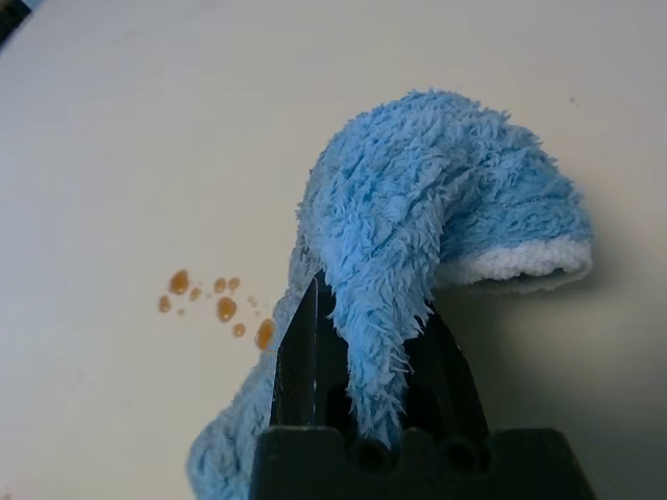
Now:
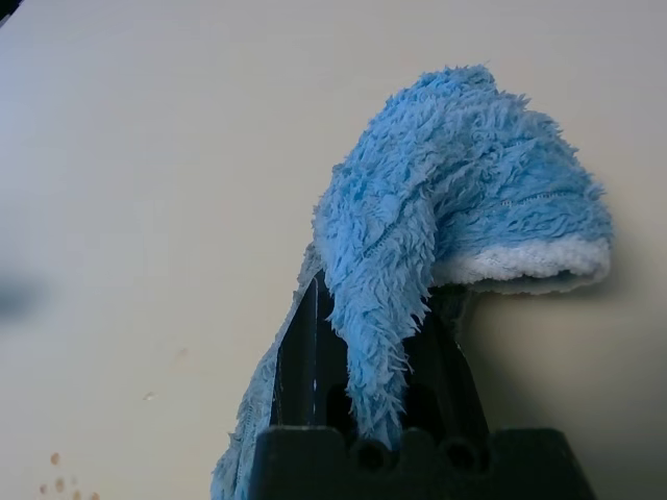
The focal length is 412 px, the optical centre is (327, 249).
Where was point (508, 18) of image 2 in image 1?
[263, 121]
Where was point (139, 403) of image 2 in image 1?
[42, 427]
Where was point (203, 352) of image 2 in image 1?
[84, 379]
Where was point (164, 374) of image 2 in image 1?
[58, 402]
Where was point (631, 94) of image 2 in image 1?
[310, 161]
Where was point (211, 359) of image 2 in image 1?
[88, 382]
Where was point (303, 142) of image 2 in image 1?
[148, 224]
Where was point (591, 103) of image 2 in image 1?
[293, 170]
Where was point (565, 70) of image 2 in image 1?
[284, 151]
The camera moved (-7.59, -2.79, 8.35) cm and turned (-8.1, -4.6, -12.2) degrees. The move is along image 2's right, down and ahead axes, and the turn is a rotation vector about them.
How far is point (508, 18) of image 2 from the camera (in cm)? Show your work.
In image 1: (263, 121)
Lens distortion: small
With the camera's turn undone = (263, 121) rotated by (8.1, 4.6, 12.2) degrees = (330, 47)
Parallax in x = 330 − 508 = -178 px
Pixels from centre = 330 − 327 = 3 px
Depth = (focal length × move right − pixels from centre × move ahead) ÷ parallax = (412 × (-7.59) − 3 × 8.35) ÷ (-178) = (-3127.08 − 25.05) ÷ (-178) = -3152.13 ÷ (-178) = 17.7 cm
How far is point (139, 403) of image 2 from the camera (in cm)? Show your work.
In image 1: (42, 427)
Lens distortion: small
With the camera's turn undone = (42, 427) rotated by (8.1, 4.6, 12.2) degrees = (76, 301)
Parallax in y = 301 − 403 = -102 px
Pixels from centre = 301 − 249 = 52 px
Depth = (focal length × move down − pixels from centre × move ahead) ÷ parallax = (412 × (-2.79) − 52 × 8.35) ÷ (-102) = (-1149.48 − 434.2) ÷ (-102) = -1583.68 ÷ (-102) = 15.5 cm
